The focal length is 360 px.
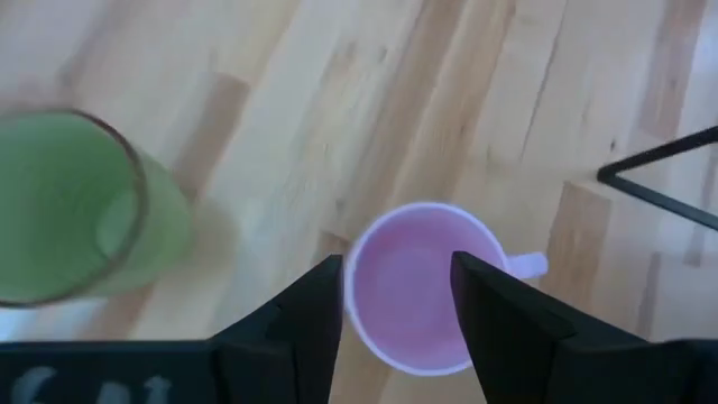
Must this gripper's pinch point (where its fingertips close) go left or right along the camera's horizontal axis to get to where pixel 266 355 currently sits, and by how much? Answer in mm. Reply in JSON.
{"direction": "left", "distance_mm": 22}

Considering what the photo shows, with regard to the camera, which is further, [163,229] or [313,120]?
[313,120]

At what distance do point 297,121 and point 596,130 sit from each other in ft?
0.845

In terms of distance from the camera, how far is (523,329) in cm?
6.7

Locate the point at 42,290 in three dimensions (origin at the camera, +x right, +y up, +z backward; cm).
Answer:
(-14.1, -3.7, -15.8)

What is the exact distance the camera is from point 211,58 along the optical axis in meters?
0.286

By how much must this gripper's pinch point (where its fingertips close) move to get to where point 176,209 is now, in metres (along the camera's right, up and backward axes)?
(-0.116, 0.017, -0.097)

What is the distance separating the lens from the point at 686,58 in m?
0.342

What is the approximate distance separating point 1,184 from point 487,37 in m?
0.347

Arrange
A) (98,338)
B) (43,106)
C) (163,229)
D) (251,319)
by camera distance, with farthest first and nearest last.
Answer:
(43,106) > (98,338) > (163,229) > (251,319)

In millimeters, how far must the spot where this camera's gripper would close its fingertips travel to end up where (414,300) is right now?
159

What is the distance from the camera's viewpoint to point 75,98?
267 mm

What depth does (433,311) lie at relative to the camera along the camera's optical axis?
0.844ft

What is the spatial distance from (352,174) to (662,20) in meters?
0.340

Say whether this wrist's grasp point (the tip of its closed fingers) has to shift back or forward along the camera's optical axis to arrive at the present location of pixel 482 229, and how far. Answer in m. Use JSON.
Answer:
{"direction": "forward", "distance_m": 0.081}

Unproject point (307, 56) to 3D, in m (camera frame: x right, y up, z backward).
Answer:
(-0.045, 0.122, -0.296)

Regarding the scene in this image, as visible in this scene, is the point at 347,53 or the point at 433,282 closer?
the point at 433,282

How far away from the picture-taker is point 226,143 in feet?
0.903

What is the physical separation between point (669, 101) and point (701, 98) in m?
0.035

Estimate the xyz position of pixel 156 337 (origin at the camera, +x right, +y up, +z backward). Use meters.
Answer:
(-0.140, -0.089, -0.245)

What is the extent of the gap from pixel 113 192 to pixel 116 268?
0.351 feet

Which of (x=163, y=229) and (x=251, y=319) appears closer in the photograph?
(x=251, y=319)

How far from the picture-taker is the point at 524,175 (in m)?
0.300

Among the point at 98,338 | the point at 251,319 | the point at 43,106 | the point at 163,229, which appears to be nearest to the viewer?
the point at 251,319

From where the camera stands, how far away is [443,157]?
294 millimetres

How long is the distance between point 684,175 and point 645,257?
88 mm

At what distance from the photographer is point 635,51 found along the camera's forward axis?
0.336 m
